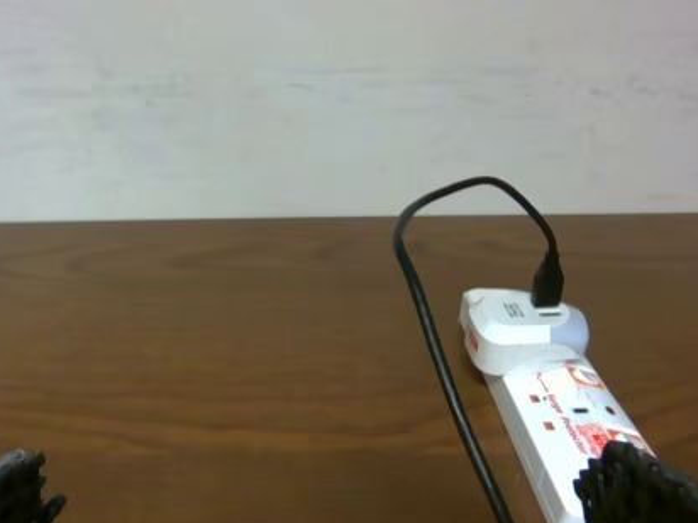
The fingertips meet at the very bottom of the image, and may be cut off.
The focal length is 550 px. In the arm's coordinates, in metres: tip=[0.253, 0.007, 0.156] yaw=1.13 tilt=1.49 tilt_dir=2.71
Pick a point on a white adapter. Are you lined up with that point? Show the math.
White adapter: at (563, 413)
Going straight down, the gripper lands: below the image
Error right in the image ≈ 0.138 m
Error up in the image ≈ 0.172 m
Image right, in the arm's axes = (cos(yaw), sin(yaw)) = (cos(1.13), sin(1.13)) = (0.427, 0.904)
Image up, in the arm's axes = (-sin(yaw), cos(yaw)) = (-0.904, 0.427)
Move = error right × image right + error up × image up = 0.138 × (0.427, 0.904) + 0.172 × (-0.904, 0.427) = (-0.097, 0.198) m
New position = tip + move = (0.253, 0.007) + (-0.097, 0.198) = (0.156, 0.205) m
Distance to move = √((-0.097)² + 0.198²) = 0.220 m
Lined up (within 0.02 m)? 0.220 ≥ 0.02, so no
